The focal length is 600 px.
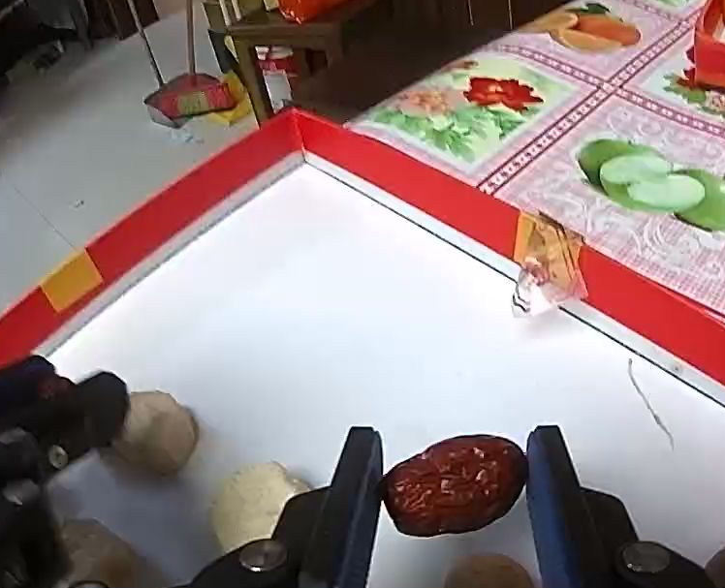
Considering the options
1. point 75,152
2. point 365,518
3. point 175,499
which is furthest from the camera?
point 75,152

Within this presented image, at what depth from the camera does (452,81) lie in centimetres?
31.2

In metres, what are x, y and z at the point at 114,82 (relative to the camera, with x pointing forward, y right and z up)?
(2.625, -1.240, 1.016)

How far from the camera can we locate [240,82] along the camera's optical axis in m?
2.08

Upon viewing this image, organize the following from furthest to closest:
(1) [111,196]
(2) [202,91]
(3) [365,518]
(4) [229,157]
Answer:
(2) [202,91]
(1) [111,196]
(4) [229,157]
(3) [365,518]

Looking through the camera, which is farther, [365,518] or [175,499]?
[175,499]

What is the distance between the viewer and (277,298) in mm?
221

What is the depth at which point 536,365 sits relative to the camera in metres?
0.18

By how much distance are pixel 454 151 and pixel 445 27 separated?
3.568 ft

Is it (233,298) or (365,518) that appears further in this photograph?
(233,298)

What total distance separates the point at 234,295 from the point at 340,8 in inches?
47.67

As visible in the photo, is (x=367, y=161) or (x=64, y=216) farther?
(x=64, y=216)

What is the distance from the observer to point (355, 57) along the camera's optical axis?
1.17 meters

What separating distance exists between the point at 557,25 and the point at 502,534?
0.32m

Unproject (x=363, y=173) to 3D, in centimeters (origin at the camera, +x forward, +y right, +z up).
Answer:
(24.7, 0.0, 5.0)

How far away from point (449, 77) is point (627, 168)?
119 mm

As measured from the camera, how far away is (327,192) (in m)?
0.26

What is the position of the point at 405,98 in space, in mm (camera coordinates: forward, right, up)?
(310, 21, 105)

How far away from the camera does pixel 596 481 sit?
0.15 m

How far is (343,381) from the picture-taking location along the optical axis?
192 millimetres

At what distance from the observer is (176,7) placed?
131.36 inches

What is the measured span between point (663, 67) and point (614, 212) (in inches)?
5.60

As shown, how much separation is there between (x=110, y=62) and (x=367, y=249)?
3.27m
